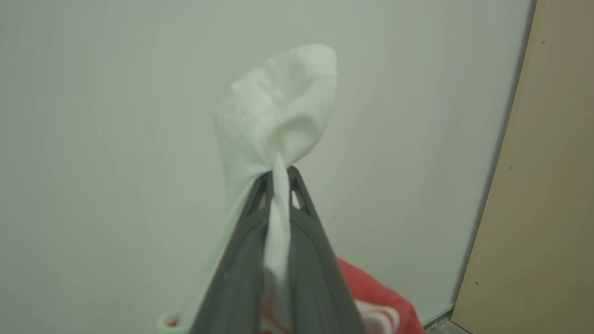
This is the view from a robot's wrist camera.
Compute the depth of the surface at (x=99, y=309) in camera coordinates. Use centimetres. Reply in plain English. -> That's 39.0 cm.
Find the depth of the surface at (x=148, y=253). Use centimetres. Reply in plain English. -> It's 42.0 cm away.
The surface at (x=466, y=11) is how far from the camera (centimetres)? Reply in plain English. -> Close to 72.7 cm.
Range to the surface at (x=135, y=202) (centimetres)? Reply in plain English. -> Its depth is about 39.1 cm.
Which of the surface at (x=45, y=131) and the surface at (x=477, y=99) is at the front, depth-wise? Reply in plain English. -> The surface at (x=45, y=131) is the nearer one.
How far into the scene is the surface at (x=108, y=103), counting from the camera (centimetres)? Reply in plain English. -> It's roughly 34.0 cm from the lens.
